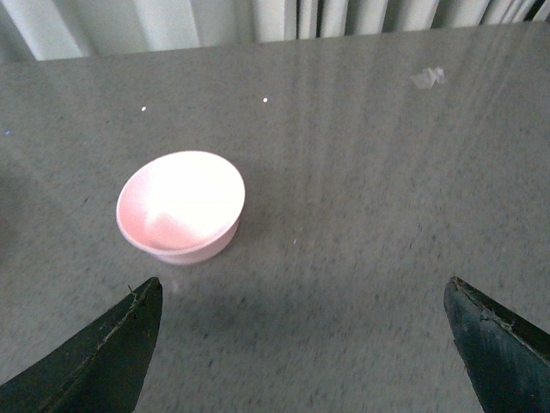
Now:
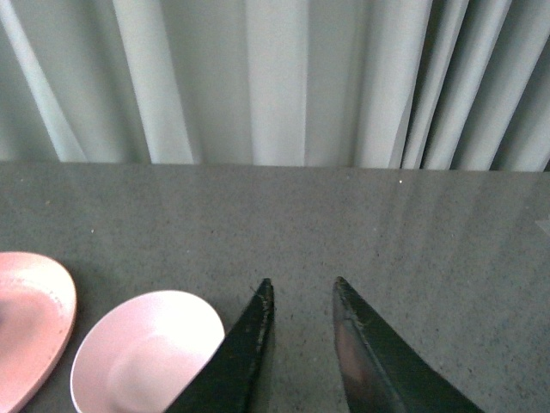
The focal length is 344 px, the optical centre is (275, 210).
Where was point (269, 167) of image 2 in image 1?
[164, 51]
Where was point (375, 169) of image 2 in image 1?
[271, 42]
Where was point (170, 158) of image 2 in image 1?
[55, 53]
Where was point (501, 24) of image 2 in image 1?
out of view
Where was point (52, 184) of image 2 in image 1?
out of view
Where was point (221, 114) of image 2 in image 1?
out of view
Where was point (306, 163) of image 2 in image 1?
[201, 44]
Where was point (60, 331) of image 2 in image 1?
out of view
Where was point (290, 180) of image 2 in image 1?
[185, 62]
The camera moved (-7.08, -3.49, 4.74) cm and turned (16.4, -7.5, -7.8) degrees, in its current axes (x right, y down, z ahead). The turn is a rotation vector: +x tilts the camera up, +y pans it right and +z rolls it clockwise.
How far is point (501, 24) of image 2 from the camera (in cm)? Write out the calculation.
Match in image 1: out of view, so can't triangulate
Estimated depth ≈ 41.7 cm
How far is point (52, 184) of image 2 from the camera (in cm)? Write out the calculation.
Match in image 1: out of view, so can't triangulate
Estimated depth ≈ 56.1 cm
